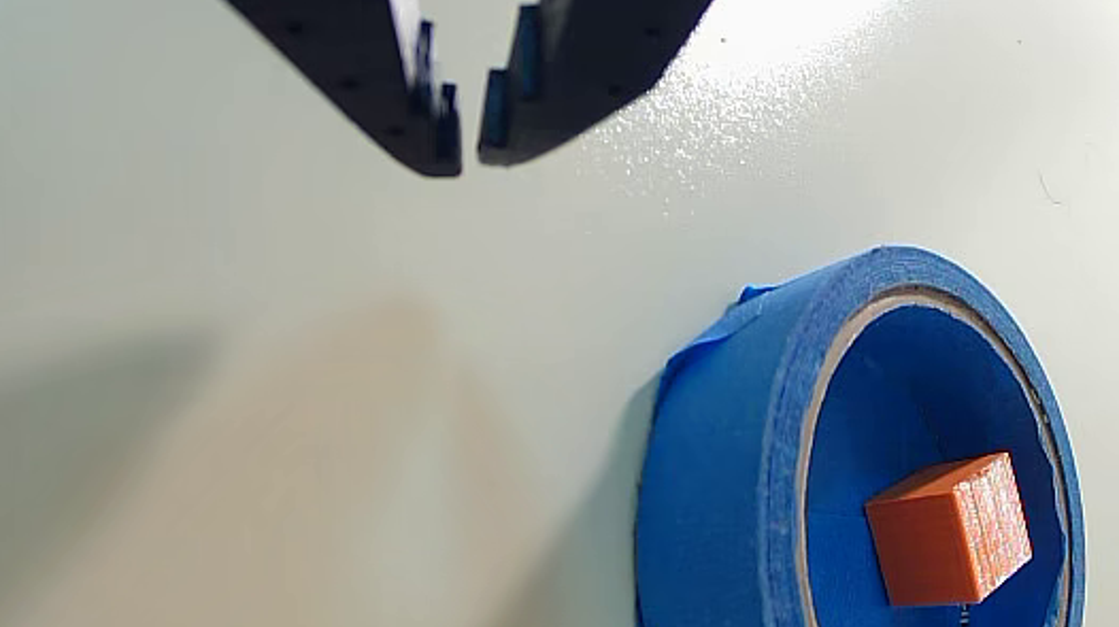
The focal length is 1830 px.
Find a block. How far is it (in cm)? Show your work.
Pixel: (949, 530)
Endpoints: (878, 553), (1023, 519)
Apparent span = √((1023 − 878)² + (553 − 519)²) = 149 px
Real span ≈ 1.5 cm
Depth = focal length × real span ÷ apparent span = 1830 × 1.5 ÷ 149 = 18.4 cm
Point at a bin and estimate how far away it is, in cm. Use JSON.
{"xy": [726, 498], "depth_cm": 16.1}
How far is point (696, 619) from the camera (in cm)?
16.4
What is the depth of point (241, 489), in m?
0.142
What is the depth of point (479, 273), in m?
0.159
